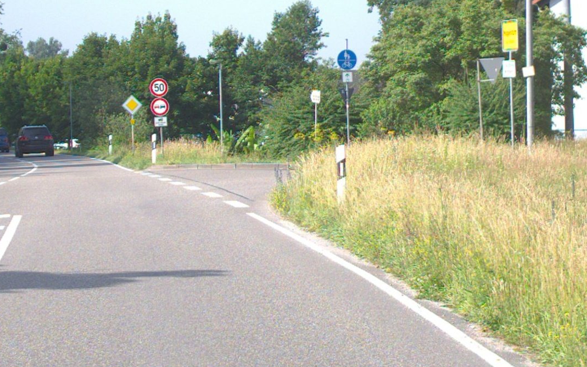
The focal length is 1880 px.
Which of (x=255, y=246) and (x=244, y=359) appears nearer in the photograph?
(x=244, y=359)

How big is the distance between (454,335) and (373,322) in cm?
78

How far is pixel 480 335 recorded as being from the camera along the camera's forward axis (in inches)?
480

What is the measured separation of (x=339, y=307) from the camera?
13.7 metres

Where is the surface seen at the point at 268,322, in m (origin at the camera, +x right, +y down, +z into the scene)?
(-0.17, 0.93, 12.73)

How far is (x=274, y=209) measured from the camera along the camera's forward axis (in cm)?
2630

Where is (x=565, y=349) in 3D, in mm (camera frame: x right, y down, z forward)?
(1638, 993, 11361)

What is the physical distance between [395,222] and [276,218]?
4.52m

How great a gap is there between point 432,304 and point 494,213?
1406mm

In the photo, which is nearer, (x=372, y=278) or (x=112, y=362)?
(x=112, y=362)

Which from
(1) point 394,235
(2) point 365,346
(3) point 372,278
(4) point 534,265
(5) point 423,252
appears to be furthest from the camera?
(1) point 394,235

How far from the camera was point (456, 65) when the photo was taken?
63.9 m

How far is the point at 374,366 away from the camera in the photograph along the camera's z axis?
10830mm

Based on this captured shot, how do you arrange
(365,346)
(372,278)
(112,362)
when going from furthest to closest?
1. (372,278)
2. (365,346)
3. (112,362)

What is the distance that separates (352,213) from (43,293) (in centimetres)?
854

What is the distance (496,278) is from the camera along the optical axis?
544 inches

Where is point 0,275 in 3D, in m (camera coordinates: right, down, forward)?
(-2.51, 0.79, 16.14)

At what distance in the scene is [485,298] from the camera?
1426cm

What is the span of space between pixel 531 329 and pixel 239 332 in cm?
192

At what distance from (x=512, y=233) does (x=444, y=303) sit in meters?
0.98

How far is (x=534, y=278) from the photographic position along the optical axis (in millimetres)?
13308

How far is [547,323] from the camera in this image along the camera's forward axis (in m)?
12.3

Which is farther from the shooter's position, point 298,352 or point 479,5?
point 479,5
